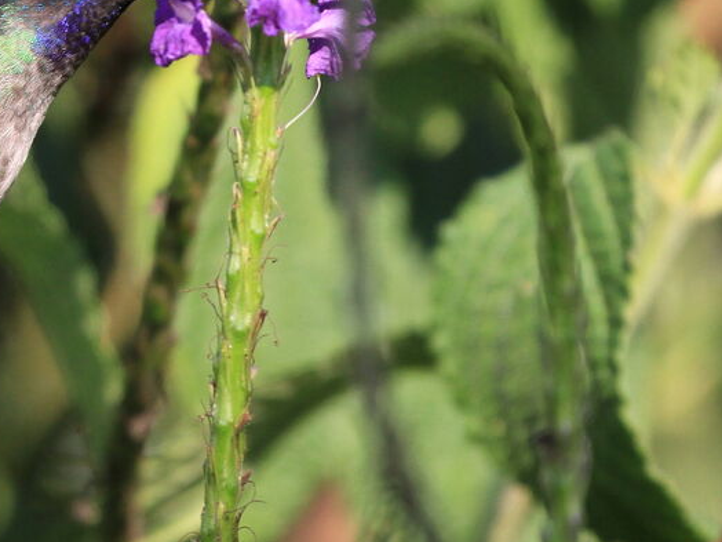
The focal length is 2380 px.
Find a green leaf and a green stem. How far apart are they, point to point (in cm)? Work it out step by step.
Green leaf: at (513, 339), depth ≈ 32.6 cm
Green stem: at (161, 310), depth ≈ 29.9 cm
Difference in the image plane ≈ 5.0 cm
Depth difference = 32.6 − 29.9 = 2.7 cm
Distance = √(difference in the image plane² + depth difference²) = √(5.0² + 2.7²) = 5.7 cm
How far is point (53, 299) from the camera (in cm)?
35.3
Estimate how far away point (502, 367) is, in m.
0.325
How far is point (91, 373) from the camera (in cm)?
34.7
